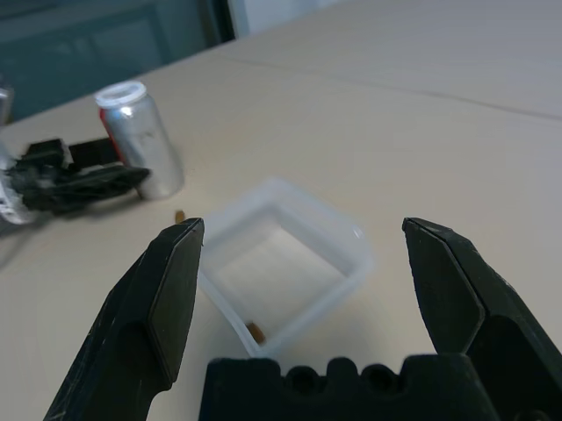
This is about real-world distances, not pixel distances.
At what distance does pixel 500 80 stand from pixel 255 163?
351 mm

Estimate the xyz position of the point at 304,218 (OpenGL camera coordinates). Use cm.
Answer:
(2.4, -0.7, -29.3)

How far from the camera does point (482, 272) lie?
86 millimetres

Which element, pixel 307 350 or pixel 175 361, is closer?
pixel 175 361

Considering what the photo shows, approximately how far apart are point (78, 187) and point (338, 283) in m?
0.246

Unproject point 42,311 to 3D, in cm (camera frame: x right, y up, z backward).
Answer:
(-18.6, -8.1, -27.4)

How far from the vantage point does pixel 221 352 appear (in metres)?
0.223

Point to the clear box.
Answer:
(277, 271)

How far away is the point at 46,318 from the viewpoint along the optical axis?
268mm

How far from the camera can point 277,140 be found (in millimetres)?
434

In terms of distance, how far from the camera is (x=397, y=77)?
1.735ft

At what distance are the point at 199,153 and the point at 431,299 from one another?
386 mm

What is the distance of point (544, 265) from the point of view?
23.3 centimetres

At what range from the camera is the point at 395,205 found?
0.995 feet

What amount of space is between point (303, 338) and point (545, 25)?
28.04 inches

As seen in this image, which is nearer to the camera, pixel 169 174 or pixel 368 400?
pixel 368 400

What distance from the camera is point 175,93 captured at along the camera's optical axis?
0.661 metres

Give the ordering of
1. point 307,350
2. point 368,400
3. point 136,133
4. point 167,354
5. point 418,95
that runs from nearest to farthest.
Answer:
point 368,400 < point 167,354 < point 307,350 < point 136,133 < point 418,95
